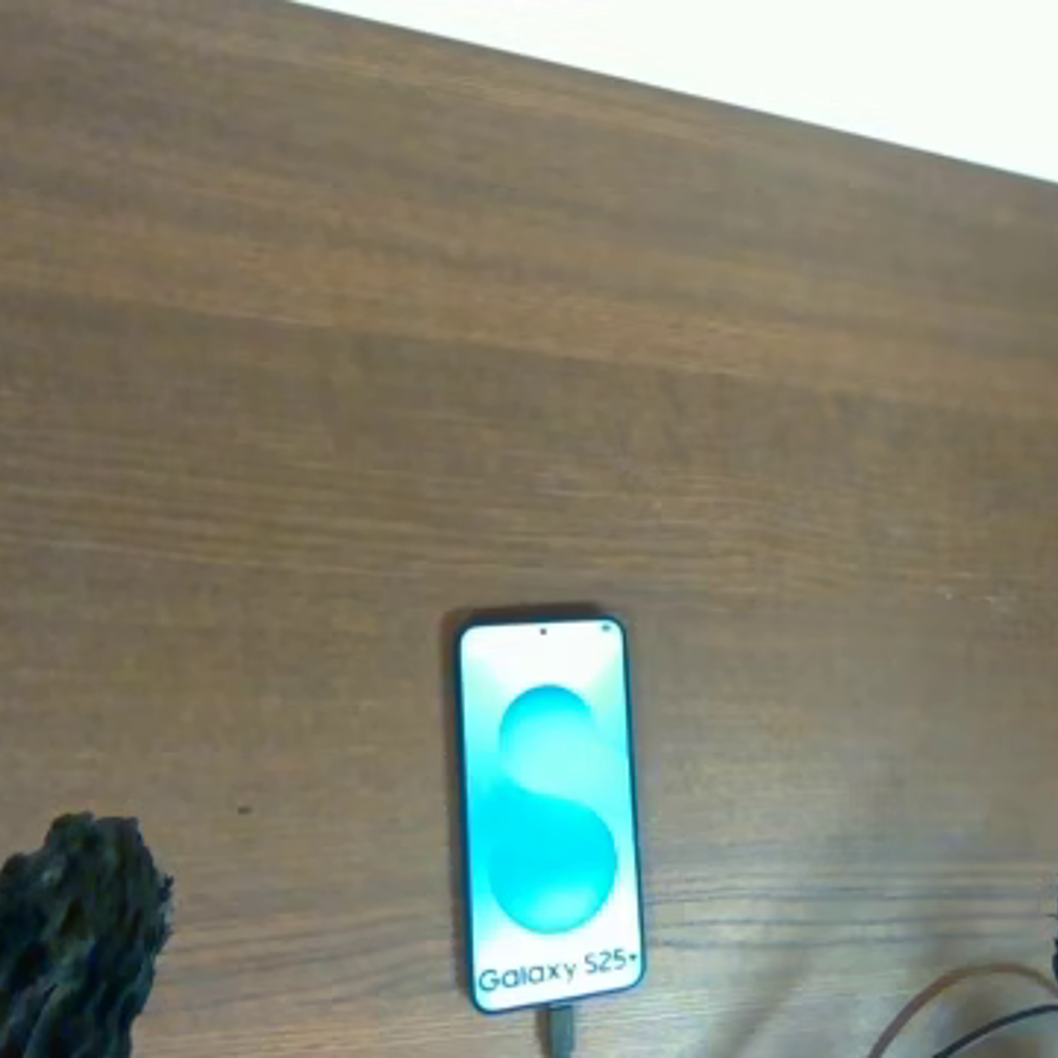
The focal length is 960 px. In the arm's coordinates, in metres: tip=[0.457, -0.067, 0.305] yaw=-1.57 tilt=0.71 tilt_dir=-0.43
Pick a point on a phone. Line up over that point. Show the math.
Phone: at (545, 703)
Spot straight below the gripper: (347, 742)
Offset right in the picture ≈ 0.080 m
Offset up in the picture ≈ 0.017 m
Picture right, in the arm's axes = (cos(yaw), sin(yaw)) = (cos(-1.57), sin(-1.57)) = (0.001, -1.000)
Picture up, in the arm's axes = (-sin(yaw), cos(yaw)) = (1.000, 0.001)
Move = offset right × picture right + offset up × picture up = 0.080 × (0.001, -1.000) + 0.017 × (1.000, 0.001) = (0.017, -0.080) m
New position = tip + move = (0.457, -0.067) + (0.017, -0.080) = (0.474, -0.147) m
Distance to move = √(0.017² + (-0.080)²) = 0.082 m
Lined up before moving (within 0.02 m)? 0.082 ≥ 0.02, so no
